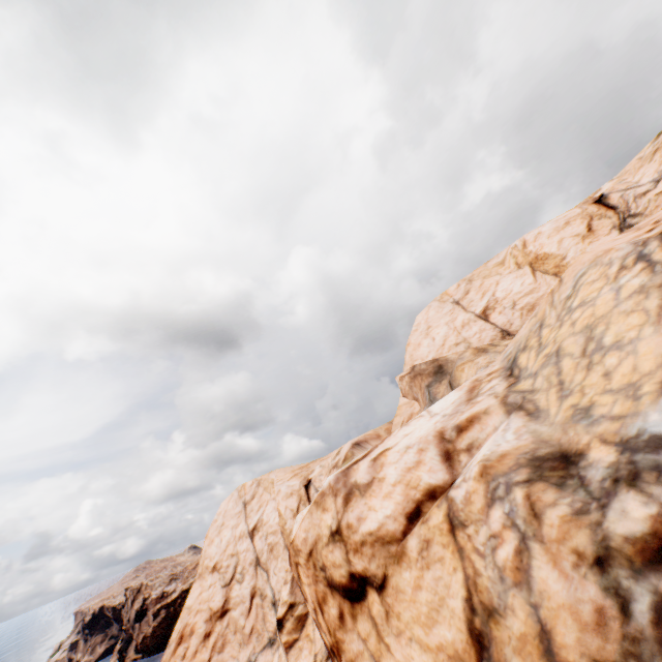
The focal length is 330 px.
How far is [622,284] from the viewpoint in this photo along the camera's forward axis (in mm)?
9867

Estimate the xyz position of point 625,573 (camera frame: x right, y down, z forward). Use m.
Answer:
(5.90, 4.86, 6.64)

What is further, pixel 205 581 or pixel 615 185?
pixel 205 581

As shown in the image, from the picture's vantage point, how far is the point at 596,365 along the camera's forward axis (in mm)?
9422

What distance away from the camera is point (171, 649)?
39.2m

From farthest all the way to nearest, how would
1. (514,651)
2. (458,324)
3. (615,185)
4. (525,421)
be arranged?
(458,324) → (615,185) → (525,421) → (514,651)

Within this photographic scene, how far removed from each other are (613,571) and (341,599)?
32.3 feet

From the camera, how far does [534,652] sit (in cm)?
738

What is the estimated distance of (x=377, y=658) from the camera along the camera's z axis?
37.6 ft

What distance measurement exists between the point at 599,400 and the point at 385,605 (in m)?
9.62

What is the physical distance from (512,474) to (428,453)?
140 inches

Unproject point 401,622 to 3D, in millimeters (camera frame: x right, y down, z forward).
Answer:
(2313, 9505, 10805)

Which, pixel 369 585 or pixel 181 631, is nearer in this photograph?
pixel 369 585

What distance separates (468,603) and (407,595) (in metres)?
2.26

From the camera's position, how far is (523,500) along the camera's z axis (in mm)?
8523

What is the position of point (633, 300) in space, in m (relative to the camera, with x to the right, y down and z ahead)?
(8.48, -0.86, 9.28)

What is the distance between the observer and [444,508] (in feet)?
34.1

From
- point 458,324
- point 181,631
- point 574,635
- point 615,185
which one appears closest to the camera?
point 574,635

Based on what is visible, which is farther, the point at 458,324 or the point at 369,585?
the point at 458,324

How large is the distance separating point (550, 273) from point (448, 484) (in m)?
24.2

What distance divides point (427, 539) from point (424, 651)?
311 centimetres

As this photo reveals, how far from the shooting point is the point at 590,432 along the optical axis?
858 cm

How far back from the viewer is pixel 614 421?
321 inches
